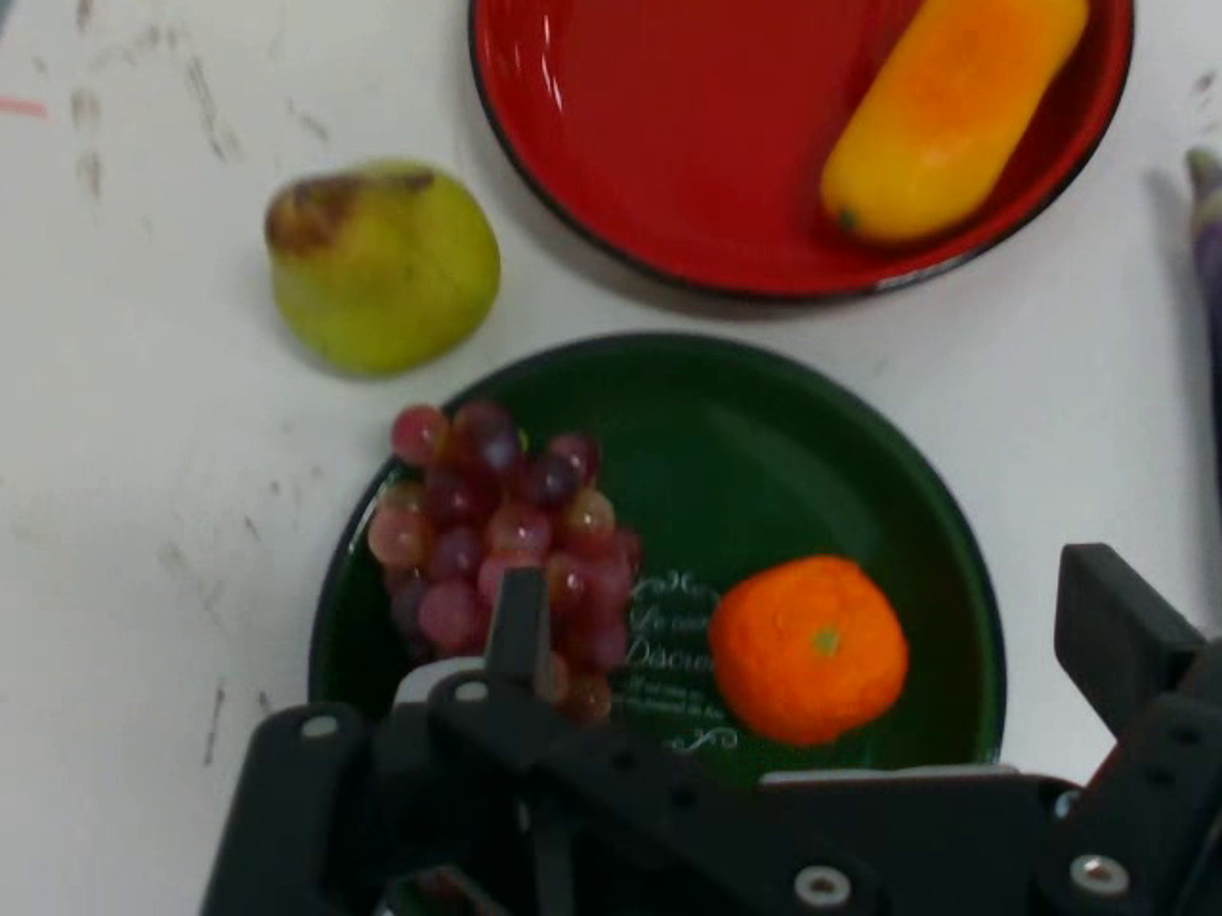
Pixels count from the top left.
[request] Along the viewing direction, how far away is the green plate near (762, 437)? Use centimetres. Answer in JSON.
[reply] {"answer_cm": 40.9}
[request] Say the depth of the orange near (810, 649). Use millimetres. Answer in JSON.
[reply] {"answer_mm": 348}
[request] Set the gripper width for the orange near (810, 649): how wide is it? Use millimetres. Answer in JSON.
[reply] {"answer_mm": 61}
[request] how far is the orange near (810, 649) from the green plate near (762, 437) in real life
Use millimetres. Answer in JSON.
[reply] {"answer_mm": 89}
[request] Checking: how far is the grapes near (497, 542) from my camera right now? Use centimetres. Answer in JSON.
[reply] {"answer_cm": 35.6}
